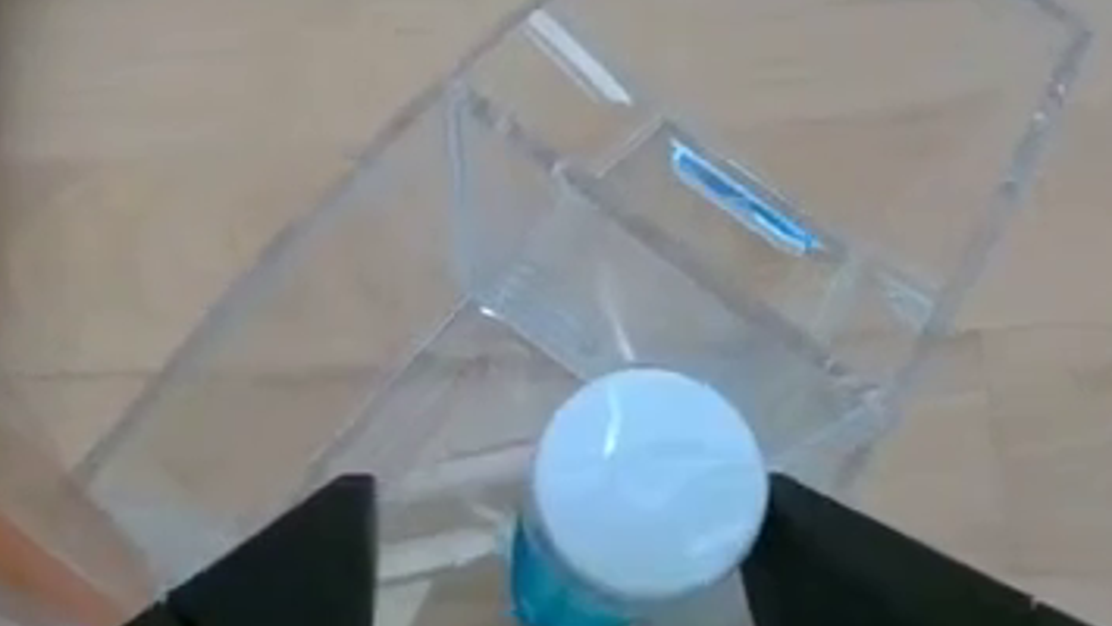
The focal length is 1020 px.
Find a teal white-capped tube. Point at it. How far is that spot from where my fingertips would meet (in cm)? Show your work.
Where the fingertips would meet: pixel (556, 509), depth ≈ 11.0 cm
Teal white-capped tube: pixel (640, 492), depth ≈ 9.2 cm
Forward = object depth − fingertip depth = 9.2 − 11.0 = -1.8 cm
Right of the fingertips ≈ 0.6 cm
Down from the fingertips ≈ -0.5 cm
Total distance = √(forward² + right² + down²) = √((-1.8)² + 0.6² + (-0.5)²) = 2.0 cm
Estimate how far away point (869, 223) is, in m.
0.207
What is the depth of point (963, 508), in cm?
19.1
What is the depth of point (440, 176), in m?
0.215
